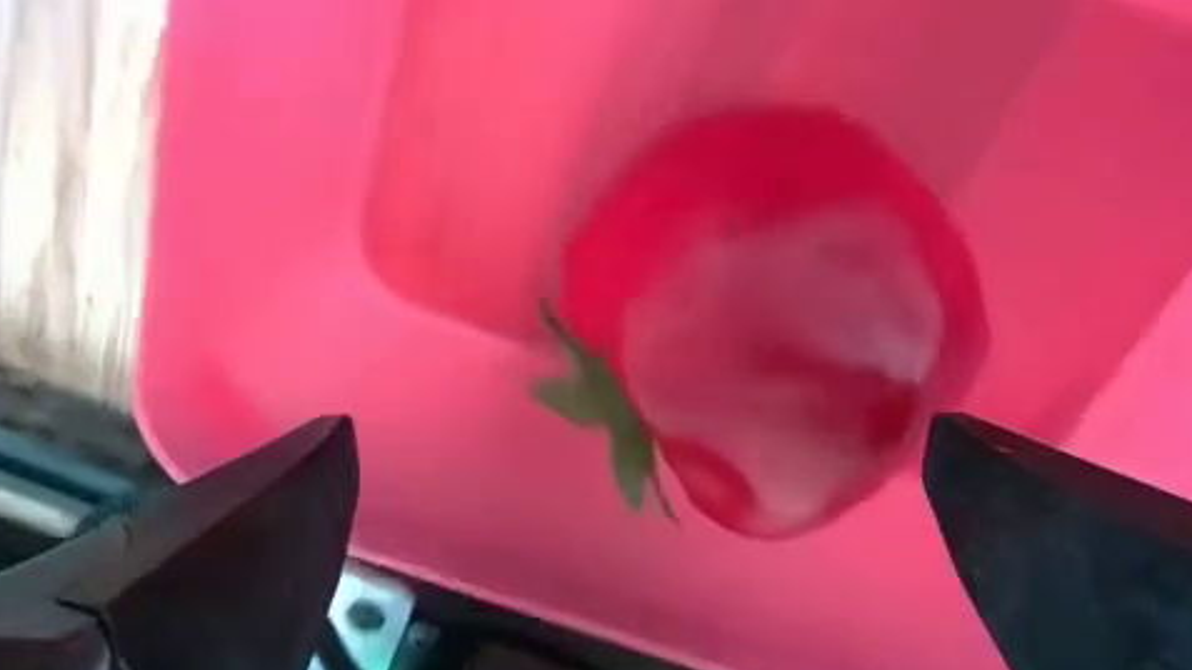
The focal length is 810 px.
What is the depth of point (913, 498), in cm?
18.7
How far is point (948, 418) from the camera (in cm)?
10.3
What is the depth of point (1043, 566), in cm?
8.4
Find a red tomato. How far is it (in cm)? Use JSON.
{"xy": [773, 321], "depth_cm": 12.8}
